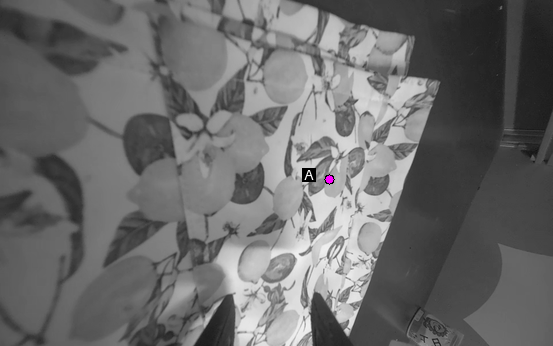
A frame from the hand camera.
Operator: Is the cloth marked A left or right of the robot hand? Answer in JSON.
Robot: {"estimate": "right"}
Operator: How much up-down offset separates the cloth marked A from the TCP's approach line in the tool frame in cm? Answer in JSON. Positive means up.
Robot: {"up_cm": 3.9}
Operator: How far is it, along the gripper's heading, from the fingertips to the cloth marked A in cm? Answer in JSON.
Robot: {"estimate_cm": 4.4}
